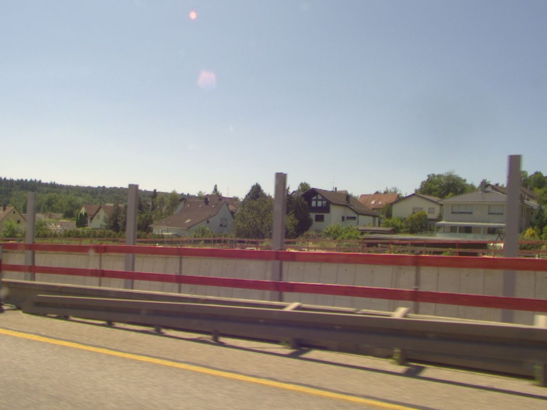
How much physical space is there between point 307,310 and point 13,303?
27.0 meters

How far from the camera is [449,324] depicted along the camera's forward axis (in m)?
29.3

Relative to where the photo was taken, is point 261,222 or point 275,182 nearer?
point 275,182

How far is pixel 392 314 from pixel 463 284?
462cm

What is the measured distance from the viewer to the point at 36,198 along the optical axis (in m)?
16.4

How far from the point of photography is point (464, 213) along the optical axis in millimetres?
71988

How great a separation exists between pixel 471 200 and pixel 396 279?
147 feet

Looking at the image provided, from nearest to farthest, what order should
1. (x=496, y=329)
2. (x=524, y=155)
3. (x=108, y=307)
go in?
(x=108, y=307) → (x=524, y=155) → (x=496, y=329)

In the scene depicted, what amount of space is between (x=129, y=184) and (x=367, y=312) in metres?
22.0

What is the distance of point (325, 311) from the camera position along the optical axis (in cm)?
3313

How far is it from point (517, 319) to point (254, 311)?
2786 centimetres

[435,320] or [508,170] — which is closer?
[508,170]

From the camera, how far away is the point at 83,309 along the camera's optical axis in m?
7.28

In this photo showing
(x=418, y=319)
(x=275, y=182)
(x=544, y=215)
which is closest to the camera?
(x=275, y=182)

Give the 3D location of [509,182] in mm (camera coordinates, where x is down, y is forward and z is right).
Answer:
(-399, 9223, 4389)

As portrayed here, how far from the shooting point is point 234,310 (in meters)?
36.7

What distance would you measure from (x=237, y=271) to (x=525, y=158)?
1174 inches

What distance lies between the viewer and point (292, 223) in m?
74.3

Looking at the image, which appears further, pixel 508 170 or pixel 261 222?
pixel 261 222

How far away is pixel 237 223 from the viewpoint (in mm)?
70418

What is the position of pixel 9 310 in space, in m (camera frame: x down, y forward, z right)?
(1.80, 7.98, -4.70)

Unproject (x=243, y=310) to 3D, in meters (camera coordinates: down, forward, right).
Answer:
(7.90, 36.29, -2.41)

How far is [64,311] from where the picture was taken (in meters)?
7.49
